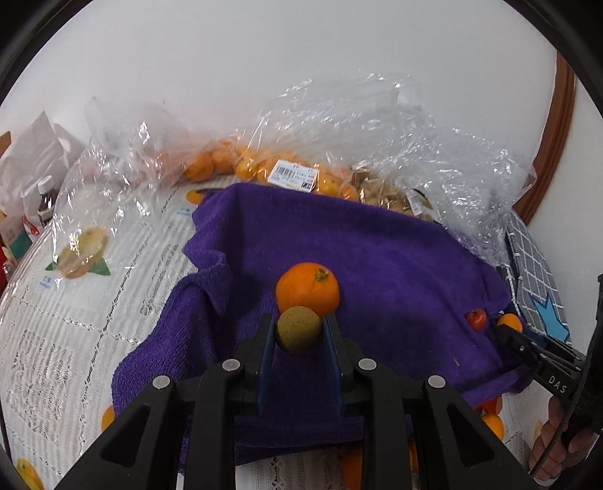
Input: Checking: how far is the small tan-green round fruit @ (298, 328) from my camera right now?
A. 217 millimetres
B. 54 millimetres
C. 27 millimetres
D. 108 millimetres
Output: D
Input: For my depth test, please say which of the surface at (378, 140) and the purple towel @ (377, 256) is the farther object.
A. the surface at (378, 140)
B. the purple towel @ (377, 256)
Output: A
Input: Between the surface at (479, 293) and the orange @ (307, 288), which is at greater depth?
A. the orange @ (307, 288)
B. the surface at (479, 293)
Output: B
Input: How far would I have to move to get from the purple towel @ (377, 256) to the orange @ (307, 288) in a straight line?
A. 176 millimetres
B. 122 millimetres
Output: B
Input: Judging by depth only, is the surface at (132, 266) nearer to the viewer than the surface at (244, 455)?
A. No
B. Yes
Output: A
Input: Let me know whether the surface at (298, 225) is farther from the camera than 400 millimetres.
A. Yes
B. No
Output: B
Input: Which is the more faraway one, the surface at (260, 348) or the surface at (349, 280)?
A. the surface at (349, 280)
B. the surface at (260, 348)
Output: A
